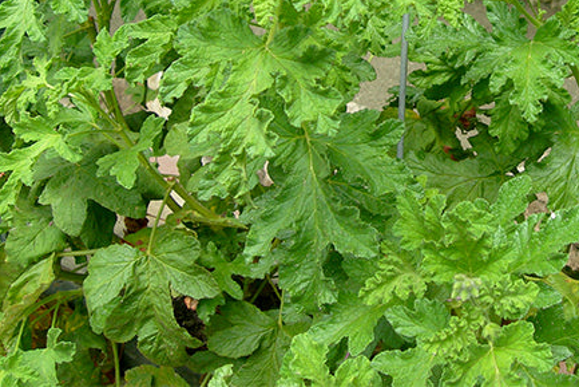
- The hairy stem at column 158, row 218 from the green lobed leaf at column 523, row 60, distance, in cm? Number only.
= 27.6
- What's the distance to the drooping leaf at column 146, row 292 from the camera position, in cm? Number only.
= 89.0
- Camera-to-vertical metal rod at column 404, row 27 range, in cm? Number only.
= 90.9
